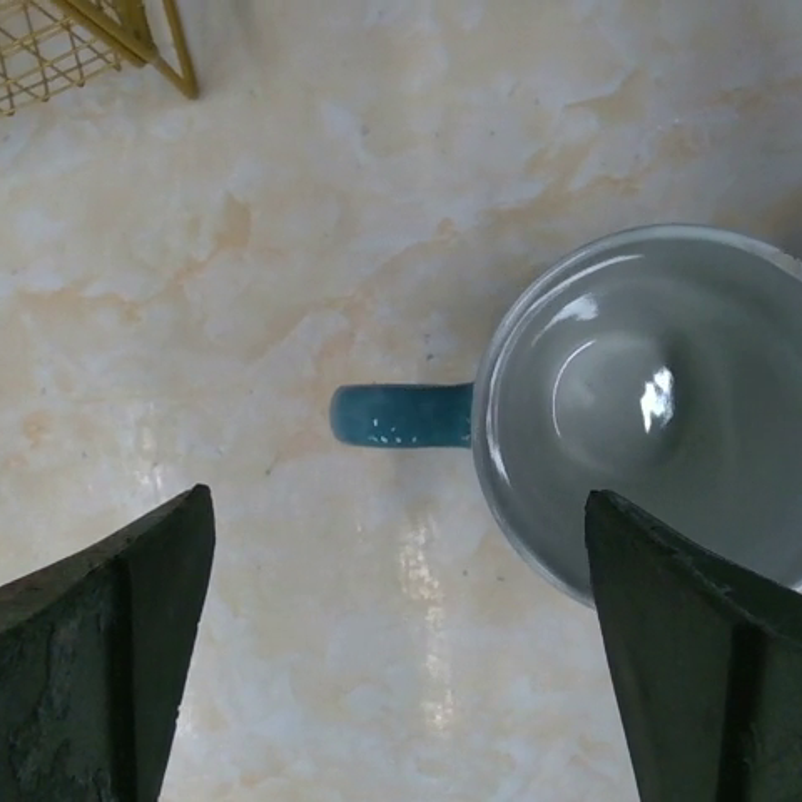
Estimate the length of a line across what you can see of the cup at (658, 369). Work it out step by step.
Actual size ≈ 7.8 cm
Edges: (529, 561), (747, 237)
Size in the image = √((747 - 529)² + (561 - 237)²) = 391 px
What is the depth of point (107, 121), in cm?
27.0
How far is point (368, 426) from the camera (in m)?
0.171
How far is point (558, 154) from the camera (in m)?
0.245
